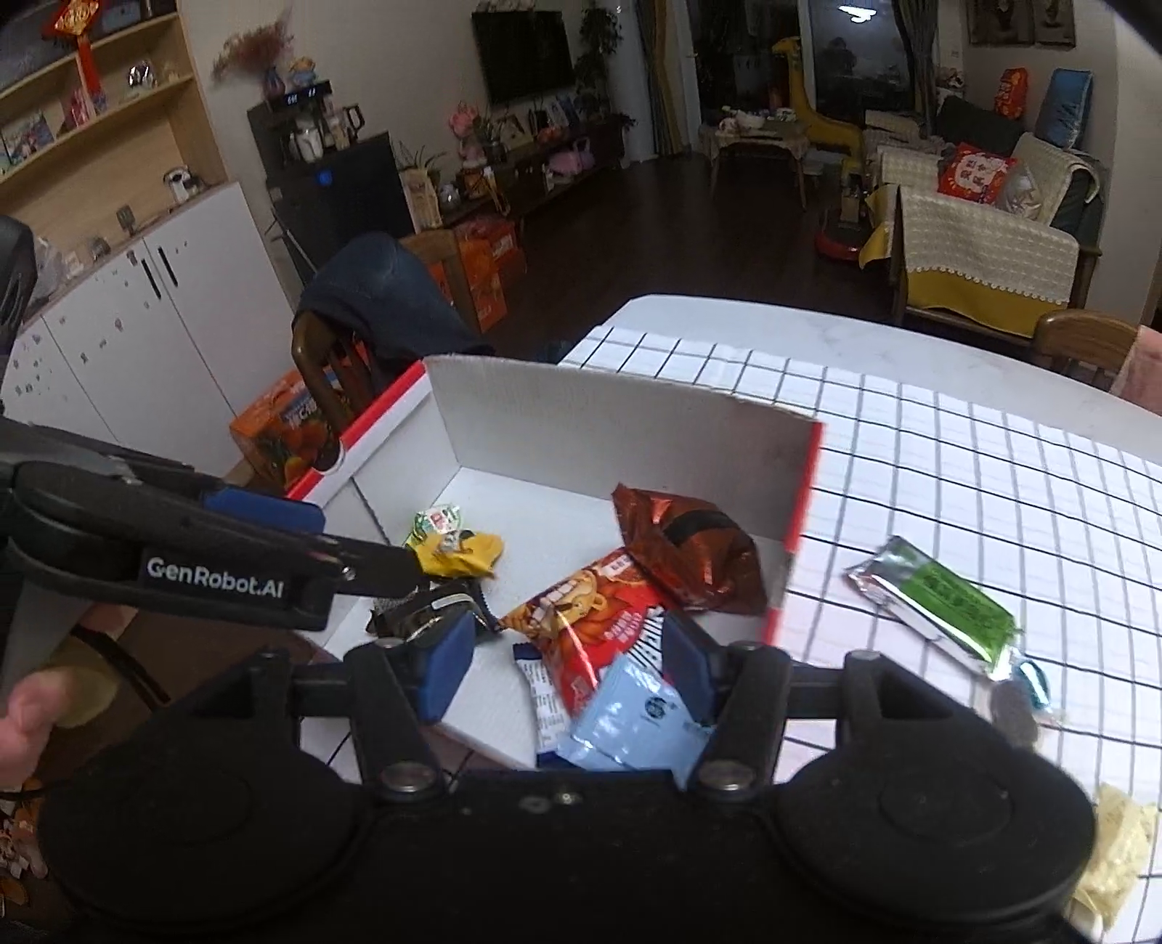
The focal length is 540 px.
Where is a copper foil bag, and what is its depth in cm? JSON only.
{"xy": [691, 552], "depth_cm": 27.0}
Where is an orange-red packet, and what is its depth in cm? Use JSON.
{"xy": [582, 618], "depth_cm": 27.4}
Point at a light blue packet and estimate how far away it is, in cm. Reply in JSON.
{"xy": [632, 719], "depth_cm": 24.1}
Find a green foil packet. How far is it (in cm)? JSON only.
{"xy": [945, 603], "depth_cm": 26.7}
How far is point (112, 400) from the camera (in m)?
1.179
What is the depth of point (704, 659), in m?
0.100
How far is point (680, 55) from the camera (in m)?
3.379
